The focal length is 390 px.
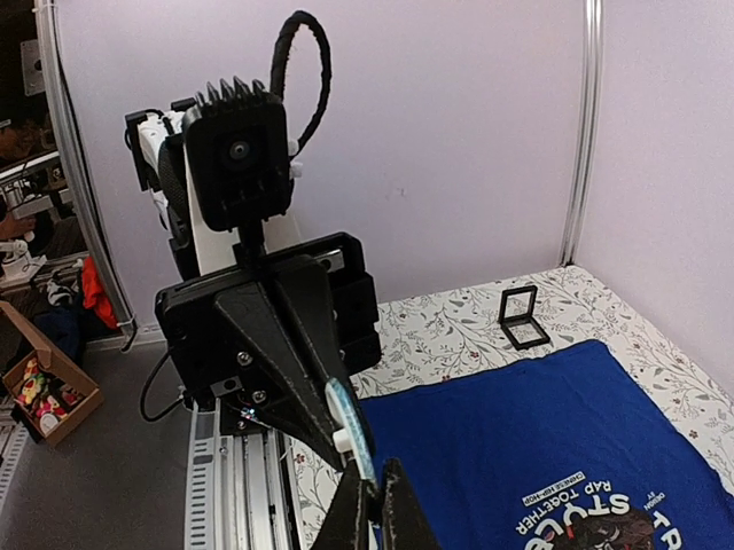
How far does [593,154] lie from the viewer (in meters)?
0.753

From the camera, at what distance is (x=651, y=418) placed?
454mm

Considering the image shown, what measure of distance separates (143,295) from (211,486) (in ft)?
1.408

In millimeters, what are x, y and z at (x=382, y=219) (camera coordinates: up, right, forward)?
(103, 27, 752)

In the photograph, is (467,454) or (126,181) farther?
(126,181)

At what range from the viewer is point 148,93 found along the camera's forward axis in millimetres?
524

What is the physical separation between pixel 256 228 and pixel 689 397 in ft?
2.283

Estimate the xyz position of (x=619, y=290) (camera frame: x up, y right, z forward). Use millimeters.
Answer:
(-40, 558, 745)

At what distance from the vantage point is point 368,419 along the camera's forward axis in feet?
1.711

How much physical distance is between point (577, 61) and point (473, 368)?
670mm

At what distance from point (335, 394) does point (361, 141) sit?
625 mm

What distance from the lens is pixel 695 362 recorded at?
544mm

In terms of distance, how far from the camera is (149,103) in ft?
1.749

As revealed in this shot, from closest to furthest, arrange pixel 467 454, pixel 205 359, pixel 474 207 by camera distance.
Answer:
pixel 205 359
pixel 467 454
pixel 474 207

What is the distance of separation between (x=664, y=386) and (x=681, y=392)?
0.035 meters

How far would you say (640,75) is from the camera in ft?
1.849

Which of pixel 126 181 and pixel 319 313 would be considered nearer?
pixel 319 313

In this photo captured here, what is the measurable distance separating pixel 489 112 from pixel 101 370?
895 millimetres

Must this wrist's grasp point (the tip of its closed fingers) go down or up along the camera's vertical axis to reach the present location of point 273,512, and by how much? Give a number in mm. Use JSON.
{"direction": "down", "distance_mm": 237}

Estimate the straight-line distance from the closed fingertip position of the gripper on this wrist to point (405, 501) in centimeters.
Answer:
2.4

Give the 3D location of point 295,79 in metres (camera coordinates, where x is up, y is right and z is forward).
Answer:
(0.316, -0.120, 0.580)

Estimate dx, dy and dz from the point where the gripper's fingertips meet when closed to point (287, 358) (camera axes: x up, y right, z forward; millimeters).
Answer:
(24, -28, 34)

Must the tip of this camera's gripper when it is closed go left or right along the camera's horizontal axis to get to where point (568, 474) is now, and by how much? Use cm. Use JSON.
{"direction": "right", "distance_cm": 25.3}

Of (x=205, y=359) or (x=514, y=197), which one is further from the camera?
(x=514, y=197)

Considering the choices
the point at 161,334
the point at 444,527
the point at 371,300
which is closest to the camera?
the point at 371,300

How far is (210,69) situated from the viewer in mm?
535

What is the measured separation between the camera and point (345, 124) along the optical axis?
0.646 meters
